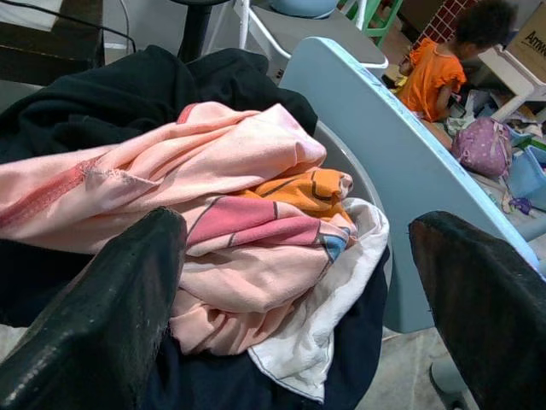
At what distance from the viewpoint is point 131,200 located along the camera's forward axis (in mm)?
194

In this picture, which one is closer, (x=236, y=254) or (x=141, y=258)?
(x=141, y=258)

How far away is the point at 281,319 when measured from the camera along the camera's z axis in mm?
231

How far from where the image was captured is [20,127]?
24.7 cm

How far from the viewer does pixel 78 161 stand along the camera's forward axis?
7.50 inches

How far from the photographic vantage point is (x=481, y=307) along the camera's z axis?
0.071 m

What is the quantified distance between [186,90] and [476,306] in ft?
0.991

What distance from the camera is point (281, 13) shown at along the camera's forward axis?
971mm

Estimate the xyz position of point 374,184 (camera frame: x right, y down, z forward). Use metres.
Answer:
(0.124, -0.026, 0.408)

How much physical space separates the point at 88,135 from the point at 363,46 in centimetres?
97.0

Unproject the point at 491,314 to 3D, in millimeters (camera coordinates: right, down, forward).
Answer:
(44, 22, 67)

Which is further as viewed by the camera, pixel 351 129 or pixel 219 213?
pixel 351 129

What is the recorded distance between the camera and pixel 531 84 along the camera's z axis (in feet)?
4.627

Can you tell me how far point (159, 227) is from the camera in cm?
8.2

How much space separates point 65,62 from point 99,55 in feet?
0.247

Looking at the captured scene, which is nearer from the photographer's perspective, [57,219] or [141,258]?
[141,258]

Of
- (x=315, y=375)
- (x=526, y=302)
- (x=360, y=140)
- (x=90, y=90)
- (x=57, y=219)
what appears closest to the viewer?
(x=526, y=302)

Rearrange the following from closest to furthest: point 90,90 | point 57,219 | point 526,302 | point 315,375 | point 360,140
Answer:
point 526,302, point 57,219, point 315,375, point 90,90, point 360,140

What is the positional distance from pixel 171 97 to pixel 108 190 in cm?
15.6

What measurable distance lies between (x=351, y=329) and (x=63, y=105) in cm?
27.0

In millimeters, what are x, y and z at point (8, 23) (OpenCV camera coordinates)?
(-436, -303, 558)

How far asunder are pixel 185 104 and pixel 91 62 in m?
0.382

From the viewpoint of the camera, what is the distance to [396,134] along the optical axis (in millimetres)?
387
